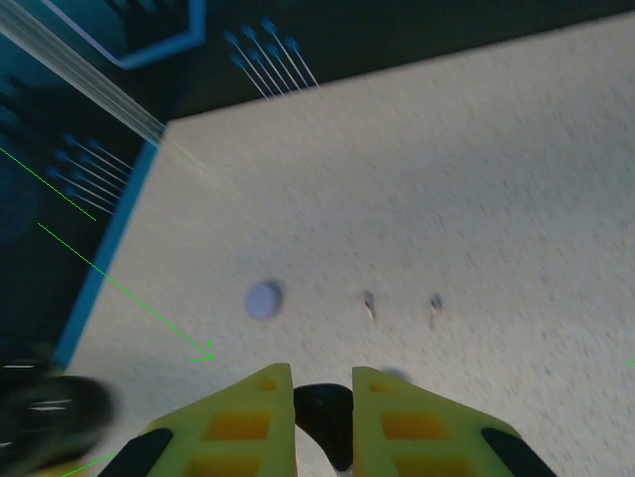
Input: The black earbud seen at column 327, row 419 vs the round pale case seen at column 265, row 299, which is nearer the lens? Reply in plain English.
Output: Of the two, the black earbud seen at column 327, row 419 and the round pale case seen at column 265, row 299, the one nearest the camera is the black earbud.
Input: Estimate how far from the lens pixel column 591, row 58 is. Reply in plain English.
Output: From where the picture was taken, pixel column 591, row 58 is about 0.443m away.
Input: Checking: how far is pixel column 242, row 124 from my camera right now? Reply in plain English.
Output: The depth of pixel column 242, row 124 is 0.715m.
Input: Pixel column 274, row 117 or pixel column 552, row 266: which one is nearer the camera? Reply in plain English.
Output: In the depth comparison of pixel column 274, row 117 and pixel column 552, row 266, the closer one is pixel column 552, row 266.
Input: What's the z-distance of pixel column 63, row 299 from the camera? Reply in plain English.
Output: The distance between the lens and pixel column 63, row 299 is 0.732m.
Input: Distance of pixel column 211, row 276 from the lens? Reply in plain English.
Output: Along the camera's viewing axis, pixel column 211, row 276 is 0.590m out.
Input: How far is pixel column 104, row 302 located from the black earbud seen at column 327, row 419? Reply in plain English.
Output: The real-world distance between pixel column 104, row 302 and the black earbud seen at column 327, row 419 is approximately 0.718m.
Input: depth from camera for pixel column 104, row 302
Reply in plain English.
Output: The distance from the camera to pixel column 104, row 302 is 0.691m.
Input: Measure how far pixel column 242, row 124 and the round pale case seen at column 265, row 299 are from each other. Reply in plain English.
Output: The estimated distance from the round pale case seen at column 265, row 299 to pixel column 242, row 124 is 0.371m.
